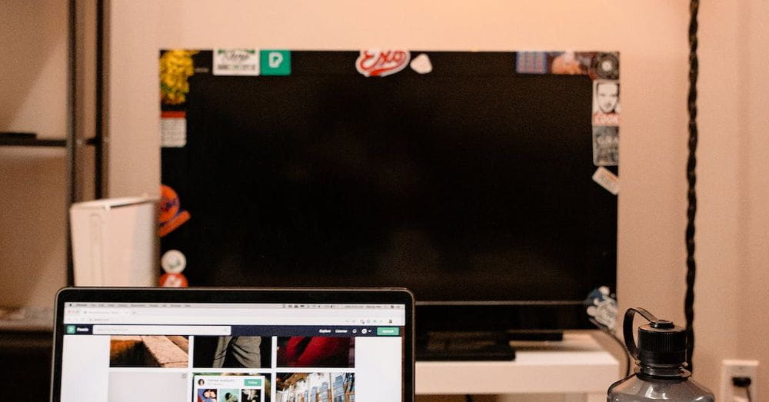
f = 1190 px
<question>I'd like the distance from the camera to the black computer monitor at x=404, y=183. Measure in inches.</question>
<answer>68.0 in</answer>
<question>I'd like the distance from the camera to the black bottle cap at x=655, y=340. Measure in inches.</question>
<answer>39.7 in</answer>
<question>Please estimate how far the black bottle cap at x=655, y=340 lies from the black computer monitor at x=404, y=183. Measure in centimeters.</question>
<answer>75.9 cm</answer>
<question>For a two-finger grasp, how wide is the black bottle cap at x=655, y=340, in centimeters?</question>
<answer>4.3 cm</answer>
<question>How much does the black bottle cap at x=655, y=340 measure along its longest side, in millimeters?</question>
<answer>61 mm</answer>
